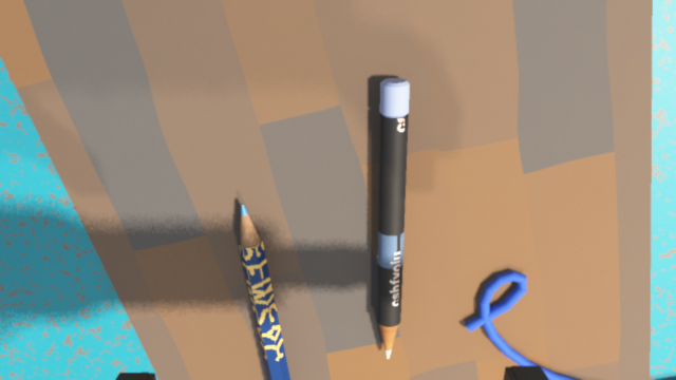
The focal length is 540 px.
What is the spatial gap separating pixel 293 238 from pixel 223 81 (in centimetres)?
6.2

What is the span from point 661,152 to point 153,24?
17.8 centimetres

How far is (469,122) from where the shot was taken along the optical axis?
0.184 metres

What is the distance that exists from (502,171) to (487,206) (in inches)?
0.56

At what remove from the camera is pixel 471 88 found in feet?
0.588

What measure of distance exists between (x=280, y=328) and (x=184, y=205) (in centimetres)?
6.5

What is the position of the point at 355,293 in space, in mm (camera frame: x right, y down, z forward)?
(7, 41, 212)

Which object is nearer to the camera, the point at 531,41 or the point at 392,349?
the point at 531,41

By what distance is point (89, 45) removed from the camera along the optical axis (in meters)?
0.171

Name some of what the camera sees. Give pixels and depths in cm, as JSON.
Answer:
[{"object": "pen", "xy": [391, 205], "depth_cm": 18.6}, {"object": "pencil", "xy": [262, 299], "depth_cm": 20.3}]

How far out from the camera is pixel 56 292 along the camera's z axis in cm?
21.1

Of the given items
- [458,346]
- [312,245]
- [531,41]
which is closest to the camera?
[531,41]

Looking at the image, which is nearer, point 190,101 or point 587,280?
point 190,101

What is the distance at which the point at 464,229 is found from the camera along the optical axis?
20.1 centimetres

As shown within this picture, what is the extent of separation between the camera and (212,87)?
0.178 meters

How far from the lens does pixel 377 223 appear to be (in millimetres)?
200

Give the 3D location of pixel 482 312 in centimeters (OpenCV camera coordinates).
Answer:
(5.7, 4.9, 21.3)

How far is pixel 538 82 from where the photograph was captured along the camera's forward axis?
0.587 ft
